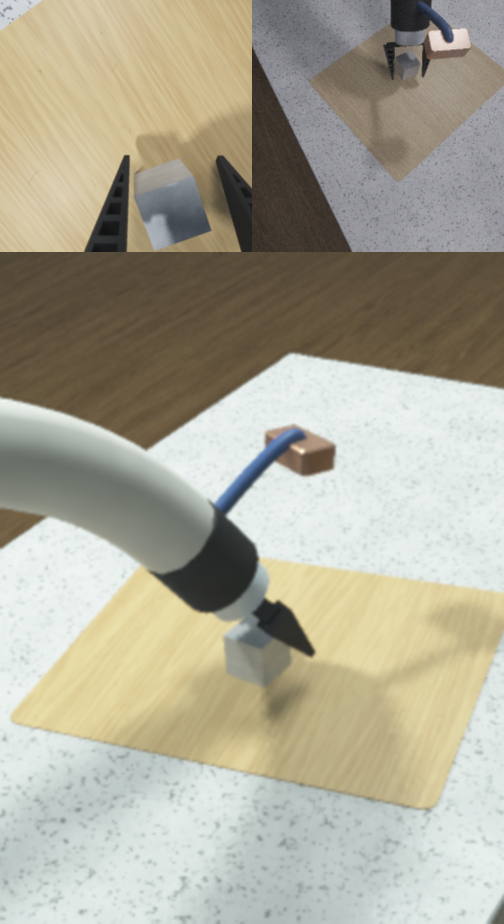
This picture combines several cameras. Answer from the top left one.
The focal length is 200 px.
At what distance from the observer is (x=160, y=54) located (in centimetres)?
15.6

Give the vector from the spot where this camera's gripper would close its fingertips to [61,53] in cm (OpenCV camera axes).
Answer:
(-8.4, -7.9, 1.5)

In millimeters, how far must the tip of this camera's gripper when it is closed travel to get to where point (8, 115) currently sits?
134

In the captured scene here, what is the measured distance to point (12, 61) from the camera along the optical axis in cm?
16.1

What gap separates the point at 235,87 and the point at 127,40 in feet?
0.312

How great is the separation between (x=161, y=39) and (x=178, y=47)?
1.4 cm

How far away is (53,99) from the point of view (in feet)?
0.535

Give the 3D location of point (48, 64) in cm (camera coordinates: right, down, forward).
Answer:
(-6.0, -4.8, 16.0)

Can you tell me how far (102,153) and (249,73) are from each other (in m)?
0.136

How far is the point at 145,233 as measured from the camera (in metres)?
0.173

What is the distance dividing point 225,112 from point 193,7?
86mm

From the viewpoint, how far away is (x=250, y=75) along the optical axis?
0.155m

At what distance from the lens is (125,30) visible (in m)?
0.155

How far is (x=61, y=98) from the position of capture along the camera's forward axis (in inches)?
6.40

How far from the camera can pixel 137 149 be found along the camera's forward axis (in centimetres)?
16.5

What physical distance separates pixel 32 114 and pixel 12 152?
0.117 ft

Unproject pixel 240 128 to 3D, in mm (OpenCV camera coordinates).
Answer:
(95, 2, 160)

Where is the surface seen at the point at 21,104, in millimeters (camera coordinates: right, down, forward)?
(-82, -17, 164)

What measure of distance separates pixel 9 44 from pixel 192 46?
14.2cm

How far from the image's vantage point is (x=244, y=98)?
157mm
